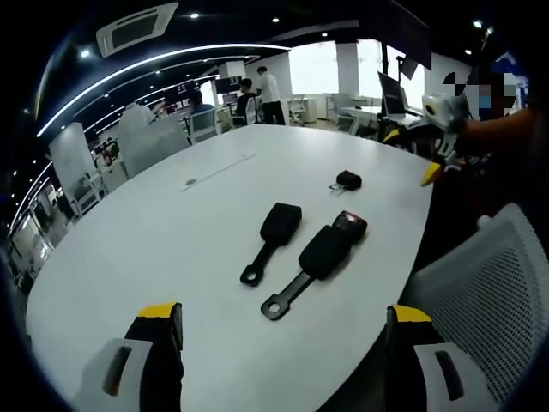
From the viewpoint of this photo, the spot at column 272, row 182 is 43.6 centimetres away.
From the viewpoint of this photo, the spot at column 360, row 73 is 287.2 centimetres away.
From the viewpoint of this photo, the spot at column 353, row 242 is 26.4 centimetres away.
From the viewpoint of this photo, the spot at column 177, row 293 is 22.4 centimetres away.
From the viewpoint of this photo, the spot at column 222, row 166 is 54.9 centimetres away.
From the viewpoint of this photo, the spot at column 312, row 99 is 370.0 centimetres away.
